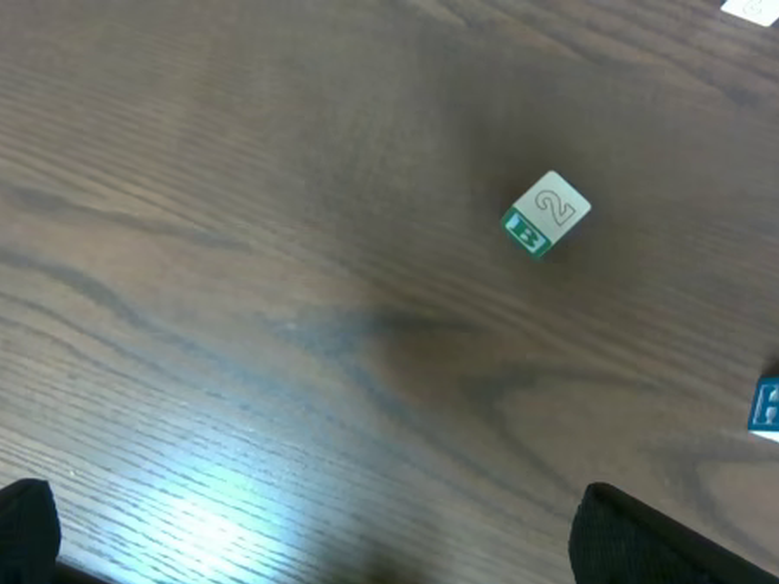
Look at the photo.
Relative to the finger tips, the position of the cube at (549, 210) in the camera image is higher.
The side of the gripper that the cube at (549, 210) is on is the right.
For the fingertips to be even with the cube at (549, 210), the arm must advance 0.219 m.
